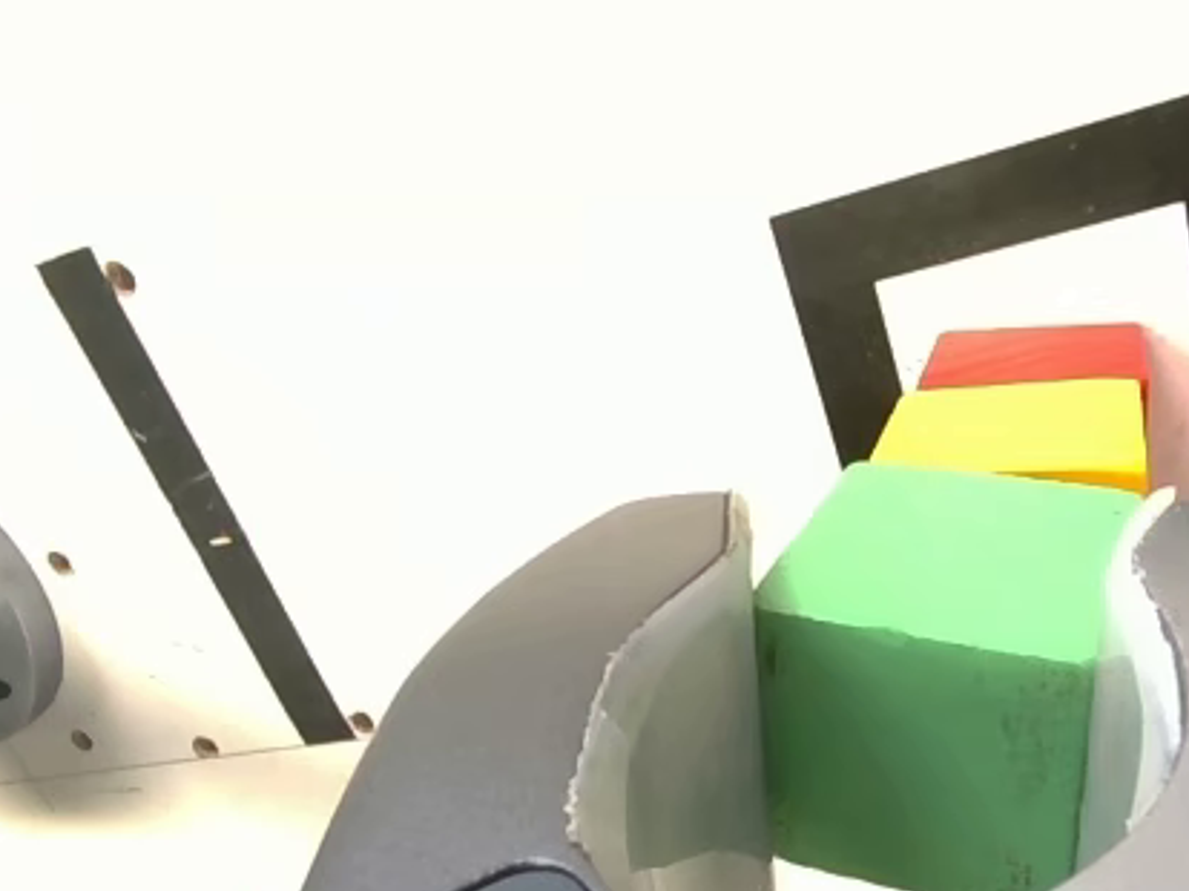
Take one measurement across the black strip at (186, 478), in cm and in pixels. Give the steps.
True size ~ 14.9 cm
Edges: (63, 257), (331, 739)
Size in the image = sqrt((331 - 63)**2 + (739 - 257)**2) = 551 px
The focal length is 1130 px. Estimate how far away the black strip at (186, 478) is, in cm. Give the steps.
Depth = focal length * true size / size in the image = 1130 * 14.9 / 551 = 30.6 cm
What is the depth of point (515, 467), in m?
0.278
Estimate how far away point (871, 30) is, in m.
0.212
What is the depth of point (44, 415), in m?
0.310
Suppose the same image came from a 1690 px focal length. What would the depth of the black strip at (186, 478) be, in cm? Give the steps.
Depth = focal length * true size / size in the image = 1690 * 14.9 / 551 = 45.7 cm
